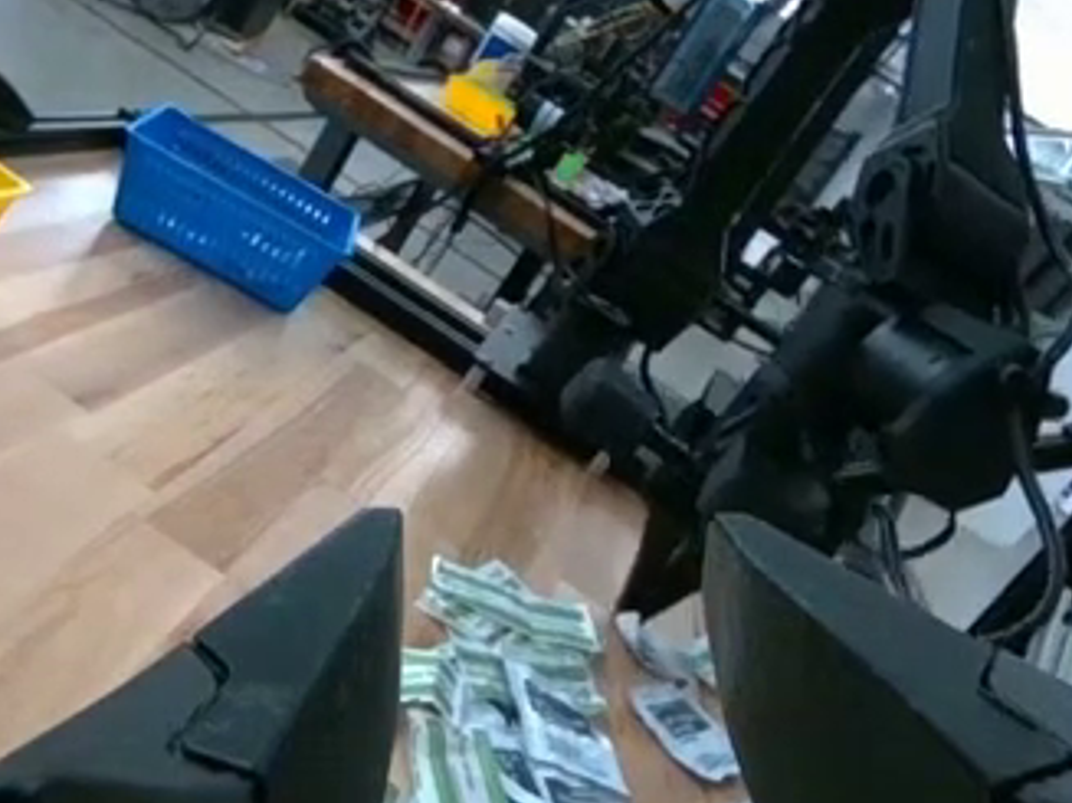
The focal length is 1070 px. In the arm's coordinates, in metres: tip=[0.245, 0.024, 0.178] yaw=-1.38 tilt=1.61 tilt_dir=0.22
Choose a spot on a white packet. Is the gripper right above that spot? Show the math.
White packet: pixel (690, 732)
Going straight down, the gripper lands: below the image
Gap right in the image ≈ 0.214 m
Gap up in the image ≈ 0.328 m
Image right, in the arm's axes = (cos(yaw), sin(yaw)) = (cos(-1.38), sin(-1.38)) = (0.190, -0.982)
Image up, in the arm's axes = (-sin(yaw), cos(yaw)) = (0.982, 0.190)
Move = gap right × image right + gap up × image up = 0.214 × (0.190, -0.982) + 0.328 × (0.982, 0.190) = (0.363, -0.148) m
Goal = tip + move = (0.245, 0.024) + (0.363, -0.148) = (0.608, -0.124) m
Length of the move = √(0.363² + (-0.148)²) = 0.392 m
Lined up (within 0.02 m)? 0.392 ≥ 0.02, so no
